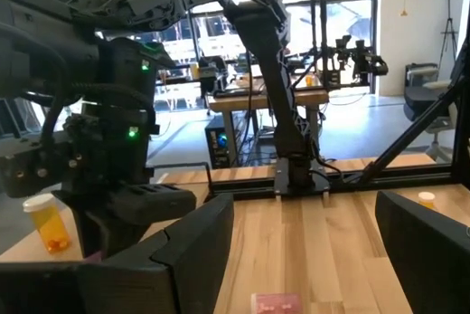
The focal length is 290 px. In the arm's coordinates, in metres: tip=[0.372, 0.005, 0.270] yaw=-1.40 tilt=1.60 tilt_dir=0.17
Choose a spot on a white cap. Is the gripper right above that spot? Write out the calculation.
White cap: at (43, 202)
Spot straight below the gripper: below the picture
Offset right in the picture ≈ -0.261 m
Offset up in the picture ≈ 0.172 m
Picture right, in the arm's axes = (cos(yaw), sin(yaw)) = (cos(-1.40), sin(-1.40)) = (0.170, -0.985)
Picture up, in the arm's axes = (-sin(yaw), cos(yaw)) = (0.985, 0.170)
Move = offset right × picture right + offset up × picture up = -0.261 × (0.170, -0.985) + 0.172 × (0.985, 0.170) = (0.125, 0.286) m
Target = tip + move = (0.372, 0.005) + (0.125, 0.286) = (0.497, 0.291) m
Length of the move = √(0.125² + 0.286²) = 0.312 m
Lined up (within 0.02 m)? 0.312 ≥ 0.02, so no
